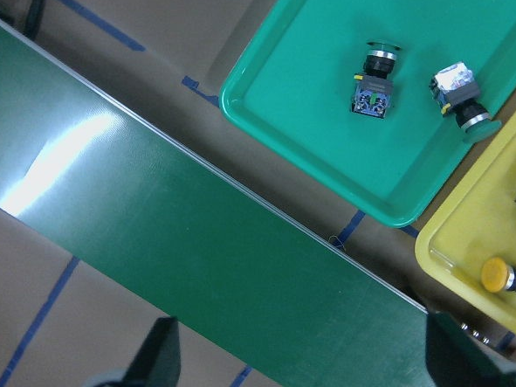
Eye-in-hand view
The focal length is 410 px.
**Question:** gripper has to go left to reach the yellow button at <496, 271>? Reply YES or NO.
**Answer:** NO

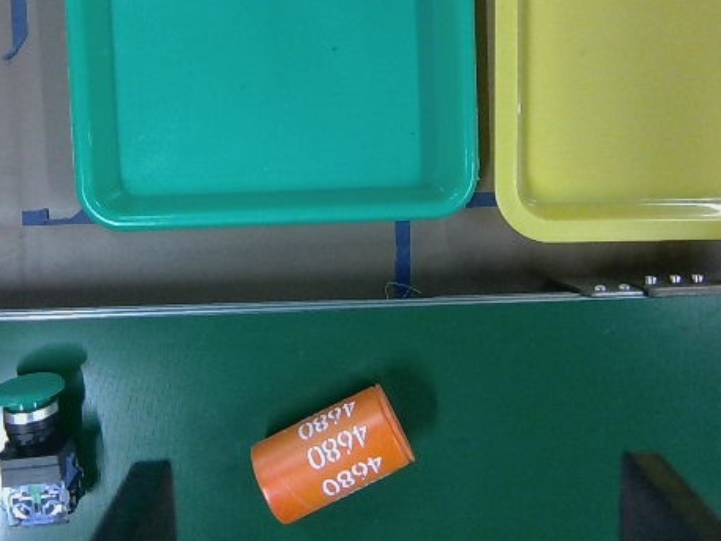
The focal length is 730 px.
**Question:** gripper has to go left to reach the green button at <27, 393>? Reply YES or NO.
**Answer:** YES

